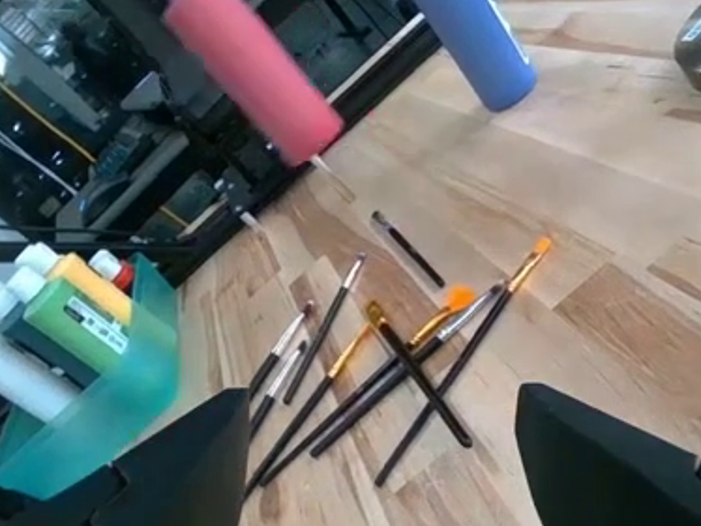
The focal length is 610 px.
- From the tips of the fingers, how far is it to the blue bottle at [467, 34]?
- 43.3 centimetres
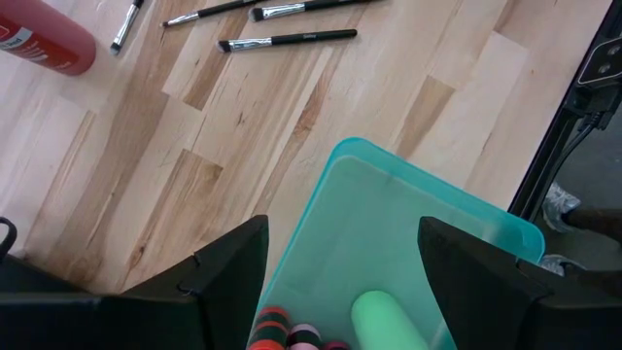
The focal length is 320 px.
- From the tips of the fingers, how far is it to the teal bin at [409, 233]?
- 22.4 centimetres
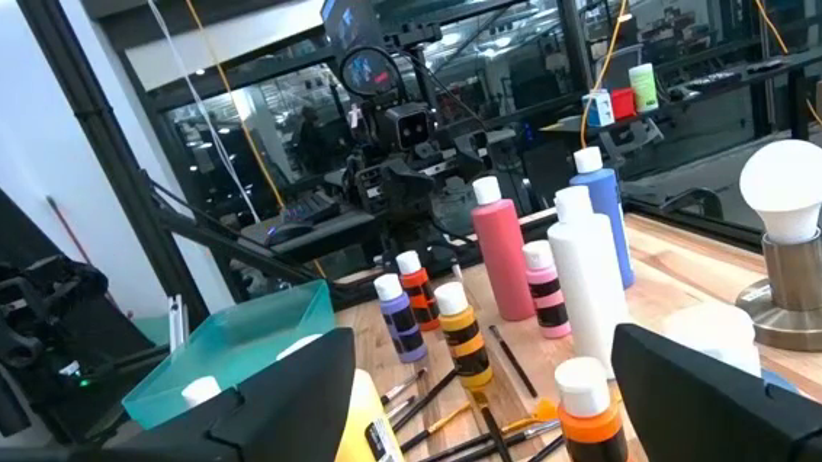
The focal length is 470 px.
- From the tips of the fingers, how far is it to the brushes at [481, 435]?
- 29.5 centimetres
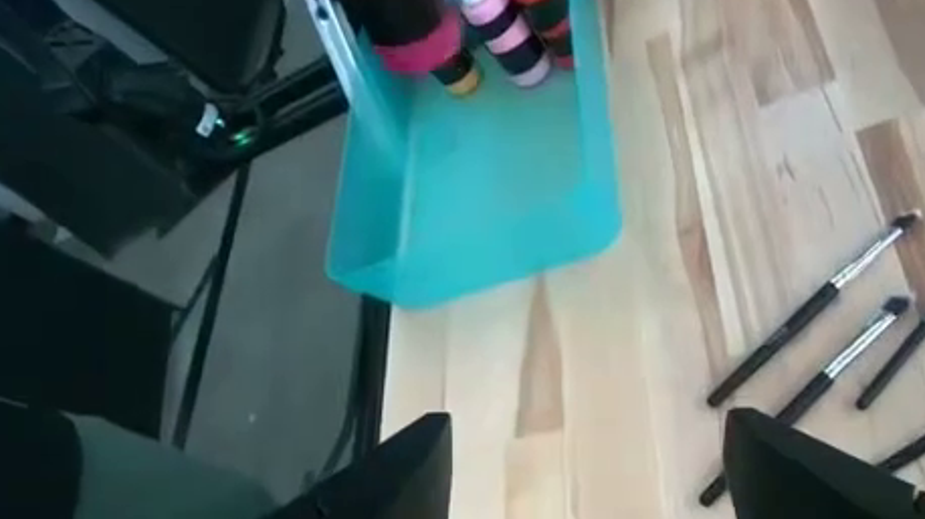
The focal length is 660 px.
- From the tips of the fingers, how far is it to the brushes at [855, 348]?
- 23.4 centimetres
